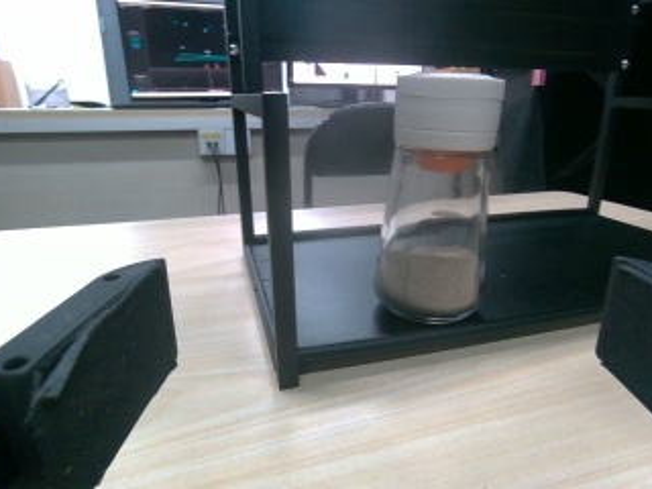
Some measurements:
Query: Next: overall length of the white-capped jar @ (x=437, y=192). I need it in centimetres. Number only.
Result: 16.8
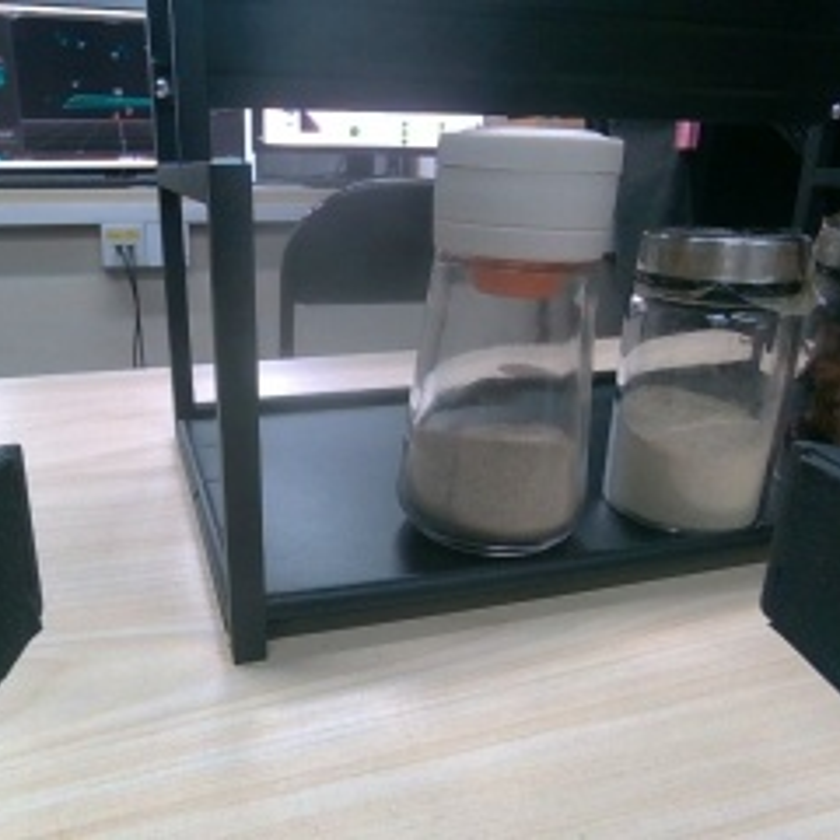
Query: Next: overall length of the tall jar @ (x=505, y=351). I need it in centimetres. Number only.
Result: 16.9
